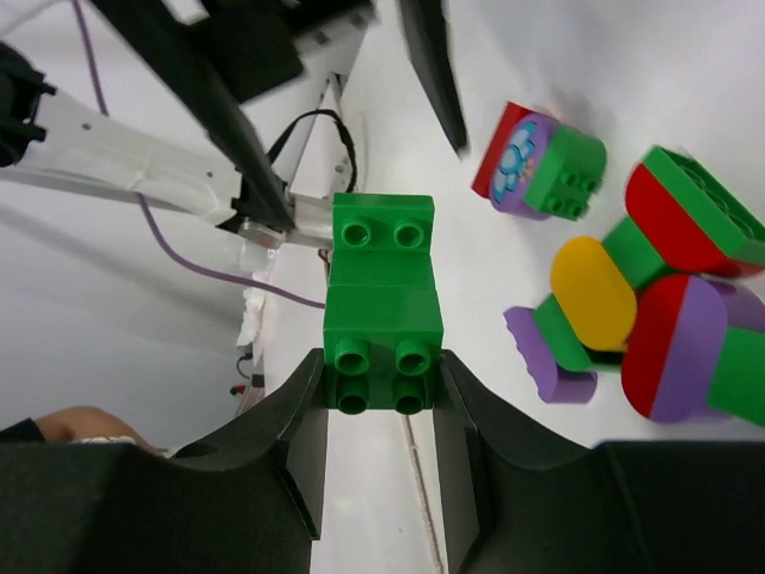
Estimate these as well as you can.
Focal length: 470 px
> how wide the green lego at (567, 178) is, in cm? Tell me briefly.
I'd say 3.6 centimetres.
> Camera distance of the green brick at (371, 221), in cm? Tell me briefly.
I'd say 14.4 centimetres.
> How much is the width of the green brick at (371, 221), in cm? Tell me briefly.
1.7 centimetres wide.
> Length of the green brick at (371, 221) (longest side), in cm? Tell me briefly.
Estimated 3.0 centimetres.
